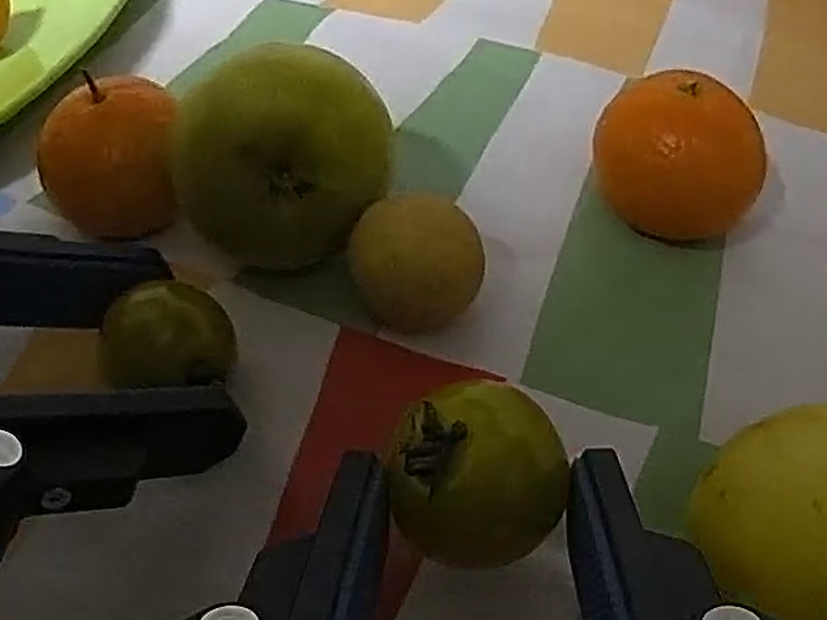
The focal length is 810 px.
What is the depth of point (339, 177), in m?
0.159
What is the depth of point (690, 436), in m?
0.153
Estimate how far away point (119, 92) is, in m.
0.170
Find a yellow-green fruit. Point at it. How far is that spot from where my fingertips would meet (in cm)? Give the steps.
Where the fingertips would meet: at (483, 479), depth: about 12.9 cm
Yellow-green fruit: at (482, 472), depth: about 11.0 cm
Forward = object depth - fingertip depth = 11.0 - 12.9 = -1.9 cm
Right of the fingertips: about 0.0 cm
Down from the fingertips: about -0.6 cm
Total distance = sqrt(forward^2 + right^2 + down^2) = sqrt((-1.9)^2 + 0.0^2 + (-0.6)^2) = 2.0 cm
